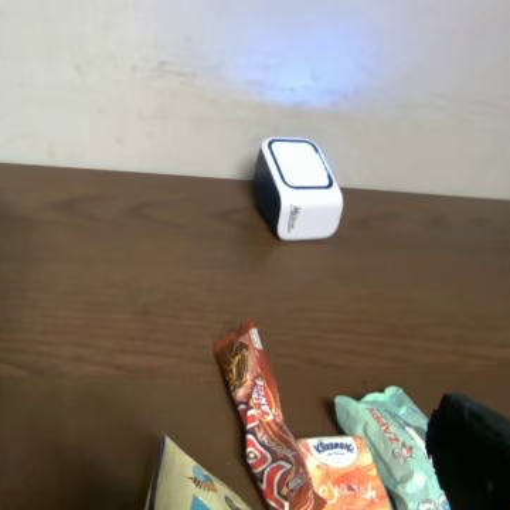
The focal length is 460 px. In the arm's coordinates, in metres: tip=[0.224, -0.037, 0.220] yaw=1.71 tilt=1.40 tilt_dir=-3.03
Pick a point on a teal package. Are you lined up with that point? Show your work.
Teal package: at (383, 418)
Spot straight below the gripper: below the picture
Offset right in the picture ≈ 0.166 m
Offset up in the picture ≈ 0.148 m
Picture right, in the arm's axes = (cos(yaw), sin(yaw)) = (cos(1.71), sin(1.71)) = (-0.139, 0.990)
Picture up, in the arm's axes = (-sin(yaw), cos(yaw)) = (-0.990, -0.139)
Move = offset right * picture right + offset up * picture up = 0.166 * (-0.139, 0.990) + 0.148 * (-0.990, -0.139) = (-0.170, 0.144) m
New position = tip + move = (0.224, -0.037) + (-0.170, 0.144) = (0.054, 0.107) m
Distance to move = sqrt((-0.170)^2 + 0.144^2) = 0.223 m
Lined up (within 0.02 m)? 0.223 >= 0.02, so no
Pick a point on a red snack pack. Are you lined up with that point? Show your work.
Red snack pack: at (276, 462)
Spot straight below the gripper: below the picture
Offset right in the picture ≈ 0.083 m
Offset up in the picture ≈ 0.111 m
Picture right, in the arm's axes = (cos(yaw), sin(yaw)) = (cos(1.71), sin(1.71)) = (-0.139, 0.990)
Picture up, in the arm's axes = (-sin(yaw), cos(yaw)) = (-0.990, -0.139)
Move = offset right * picture right + offset up * picture up = 0.083 * (-0.139, 0.990) + 0.111 * (-0.990, -0.139) = (-0.121, 0.067) m
New position = tip + move = (0.224, -0.037) + (-0.121, 0.067) = (0.103, 0.030) m
Distance to move = sqrt((-0.121)^2 + 0.067^2) = 0.138 m
Lined up (within 0.02 m)? 0.138 >= 0.02, so no
